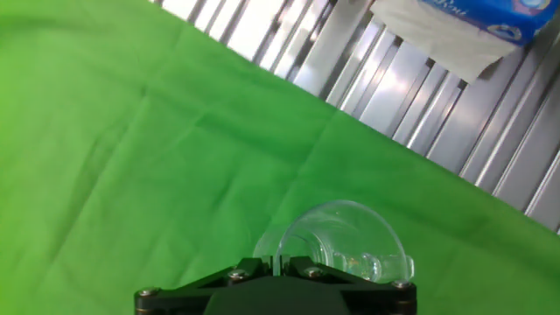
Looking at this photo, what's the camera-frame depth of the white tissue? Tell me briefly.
39.5 centimetres or so.
